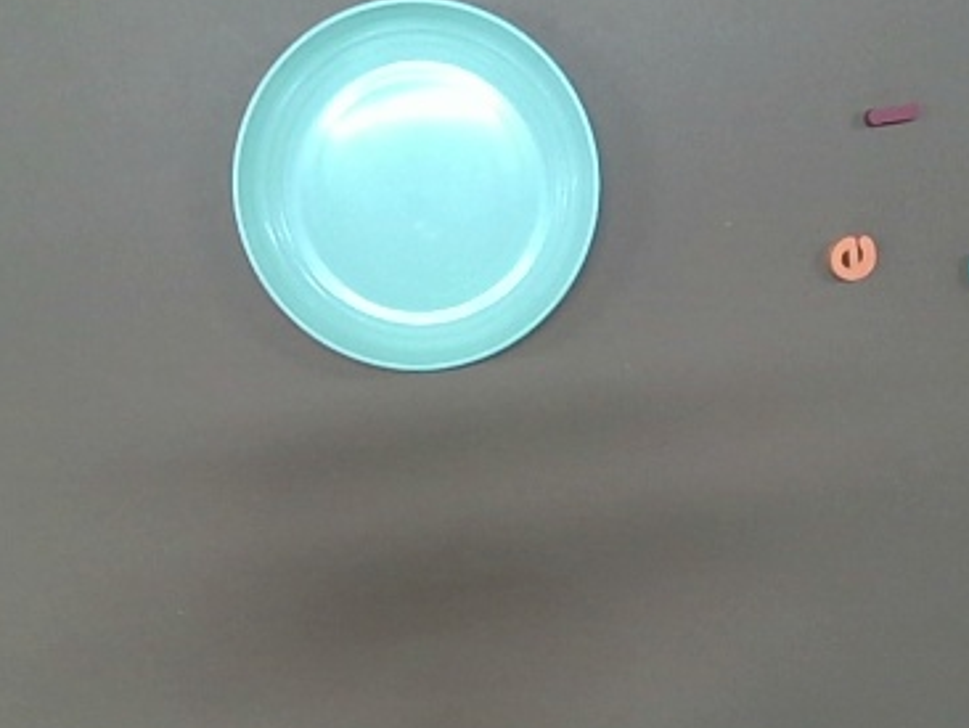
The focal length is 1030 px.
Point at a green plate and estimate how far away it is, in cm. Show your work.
Position in the image: (416, 181)
Edge pixels: (234, 183), (599, 183)
Size in the image = 599 - 234 = 365 px
Physical size: about 19.7 cm
Distance from the camera = focal length * physical size / size in the image = 1030 * 19.7 / 365 = 55.6 cm
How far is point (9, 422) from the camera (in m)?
0.605
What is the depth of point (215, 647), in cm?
63.4
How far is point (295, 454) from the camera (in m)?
0.609
